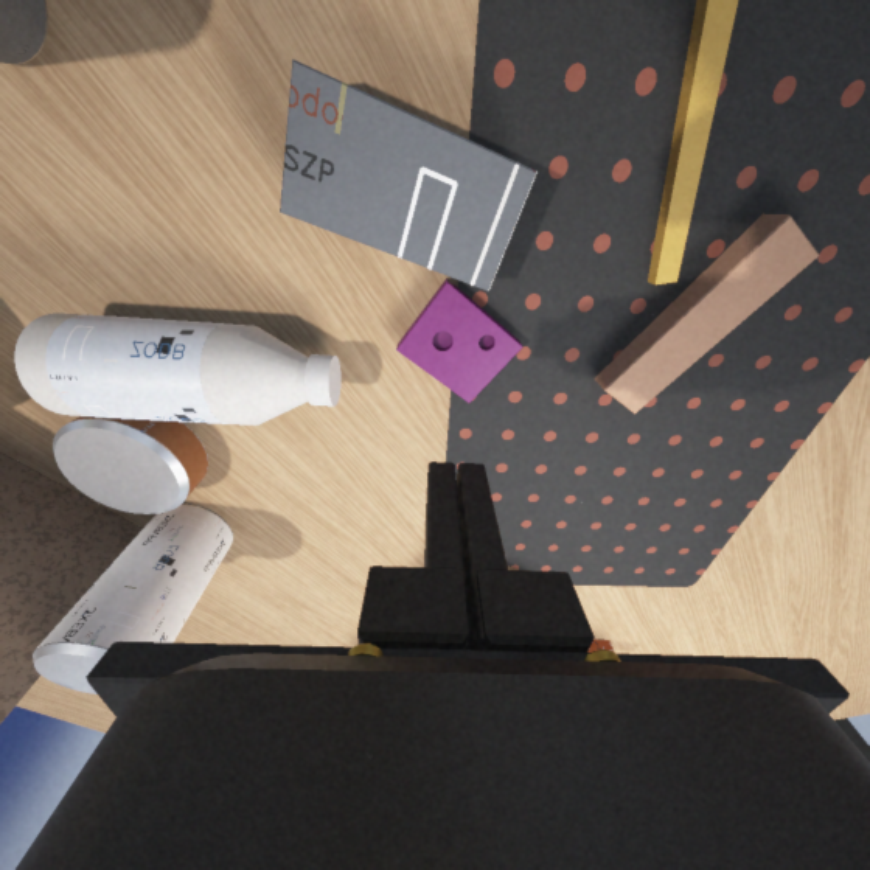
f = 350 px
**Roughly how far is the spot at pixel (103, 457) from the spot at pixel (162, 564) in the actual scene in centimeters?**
8.6 cm

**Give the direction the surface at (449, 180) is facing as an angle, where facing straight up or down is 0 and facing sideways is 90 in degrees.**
0°

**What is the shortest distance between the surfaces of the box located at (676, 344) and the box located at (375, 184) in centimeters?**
10.4 cm

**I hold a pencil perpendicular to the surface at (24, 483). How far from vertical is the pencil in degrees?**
90°

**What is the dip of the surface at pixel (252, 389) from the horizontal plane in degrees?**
30°

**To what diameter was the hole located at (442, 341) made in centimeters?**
1.3 cm

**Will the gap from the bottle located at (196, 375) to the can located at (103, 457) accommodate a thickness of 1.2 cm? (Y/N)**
N

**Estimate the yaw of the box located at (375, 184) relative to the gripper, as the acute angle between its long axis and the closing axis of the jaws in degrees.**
16°

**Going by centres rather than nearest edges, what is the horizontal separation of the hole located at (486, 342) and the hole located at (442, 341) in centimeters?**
2.7 cm

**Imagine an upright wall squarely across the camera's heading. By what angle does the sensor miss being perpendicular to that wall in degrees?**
34°

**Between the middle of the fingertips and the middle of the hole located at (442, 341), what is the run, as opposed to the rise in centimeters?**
0.7 cm

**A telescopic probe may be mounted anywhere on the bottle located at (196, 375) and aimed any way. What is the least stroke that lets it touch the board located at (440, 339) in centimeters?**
3.6 cm

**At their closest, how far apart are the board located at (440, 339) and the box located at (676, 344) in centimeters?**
6.1 cm

